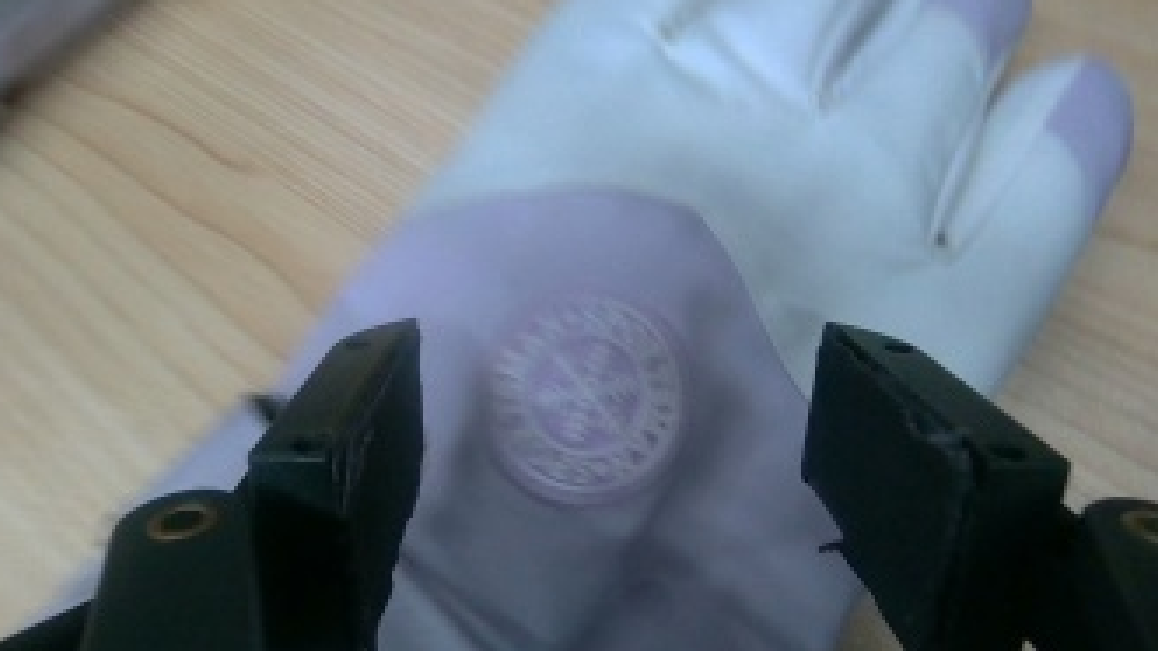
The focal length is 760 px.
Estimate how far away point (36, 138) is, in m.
0.184
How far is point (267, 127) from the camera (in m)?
0.180
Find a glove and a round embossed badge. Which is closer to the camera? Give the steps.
Glove: at (746, 169), depth ≈ 15.8 cm
Round embossed badge: at (585, 372), depth ≈ 13.6 cm
Compare the depths: 13.6 < 15.8
Answer: round embossed badge
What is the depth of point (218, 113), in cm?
18.2
